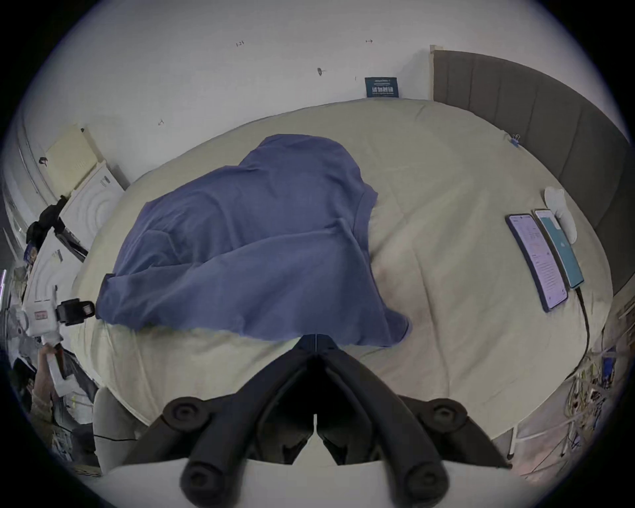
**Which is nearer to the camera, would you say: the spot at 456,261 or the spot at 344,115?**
spot at 456,261

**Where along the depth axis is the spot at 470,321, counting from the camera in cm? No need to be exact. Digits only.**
14

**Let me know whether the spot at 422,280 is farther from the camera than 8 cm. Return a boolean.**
true

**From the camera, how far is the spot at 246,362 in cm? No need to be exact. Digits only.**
17

